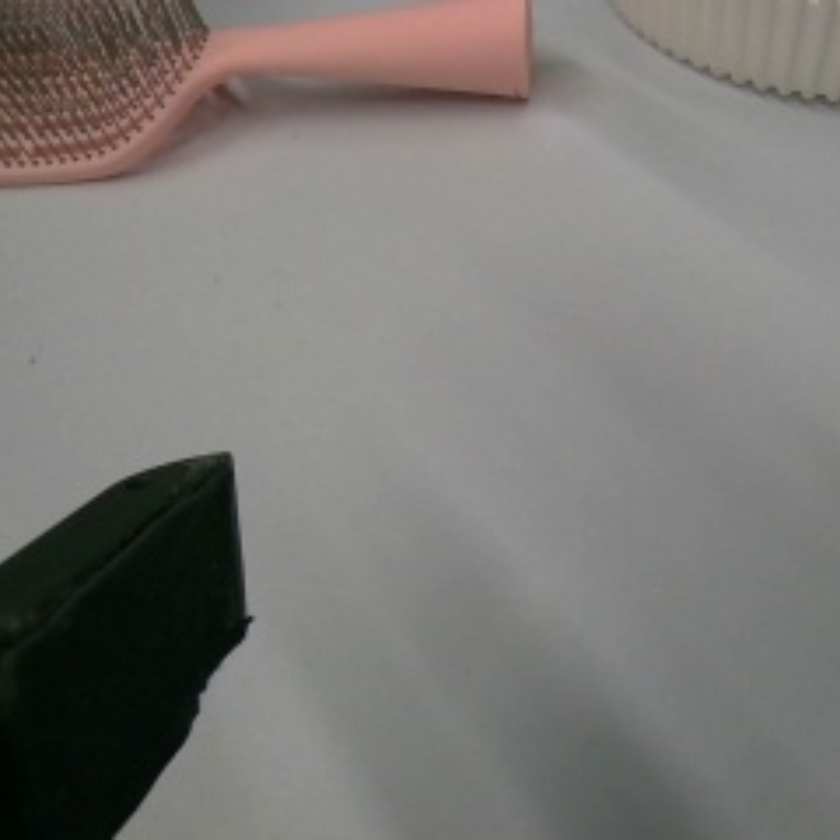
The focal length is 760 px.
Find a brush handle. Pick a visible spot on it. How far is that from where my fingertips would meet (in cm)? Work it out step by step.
Where the fingertips would meet: pixel (594, 464), depth ≈ 11.2 cm
Brush handle: pixel (449, 43), depth ≈ 22.6 cm
Forward = object depth − fingertip depth = 22.6 − 11.2 = 11.4 cm
Right of the fingertips ≈ -3.4 cm
Down from the fingertips ≈ -11.9 cm
Straight-line distance = √(forward² + right² + down²) = √(11.4² + (-3.4)² + (-11.9)²) = 16.8 cm
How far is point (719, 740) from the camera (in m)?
0.135
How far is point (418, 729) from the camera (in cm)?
14.1
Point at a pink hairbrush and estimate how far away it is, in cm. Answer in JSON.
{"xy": [19, 92], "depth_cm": 24.6}
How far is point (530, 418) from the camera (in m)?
0.177
